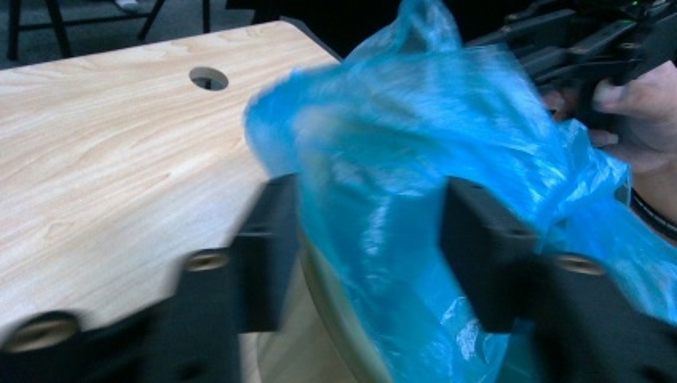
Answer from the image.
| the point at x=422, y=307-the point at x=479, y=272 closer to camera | the point at x=479, y=272 |
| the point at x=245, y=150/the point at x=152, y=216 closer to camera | the point at x=152, y=216 |
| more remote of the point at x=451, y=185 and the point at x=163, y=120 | the point at x=163, y=120 |
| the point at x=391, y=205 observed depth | 13 cm |
